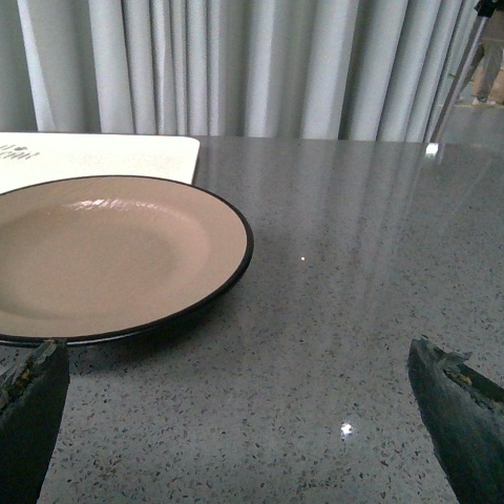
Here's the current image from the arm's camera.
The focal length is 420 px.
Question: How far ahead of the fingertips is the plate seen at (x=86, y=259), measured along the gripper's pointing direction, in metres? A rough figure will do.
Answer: 0.19 metres

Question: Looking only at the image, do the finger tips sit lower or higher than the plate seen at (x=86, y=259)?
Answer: lower

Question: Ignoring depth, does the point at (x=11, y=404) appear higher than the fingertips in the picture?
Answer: no

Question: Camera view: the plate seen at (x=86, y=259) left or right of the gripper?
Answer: left

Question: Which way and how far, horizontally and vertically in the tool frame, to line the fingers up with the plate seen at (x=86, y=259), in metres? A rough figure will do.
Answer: 0.09 metres to the left / 0.09 metres down

